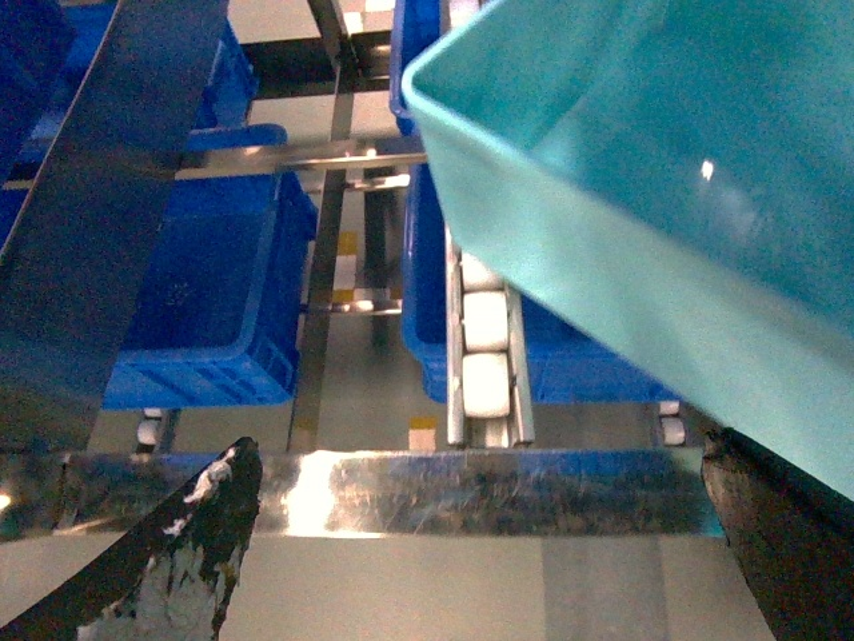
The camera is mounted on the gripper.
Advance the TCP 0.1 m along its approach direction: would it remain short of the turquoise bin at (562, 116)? yes
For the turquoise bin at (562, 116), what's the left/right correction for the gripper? About 71 mm to the right.
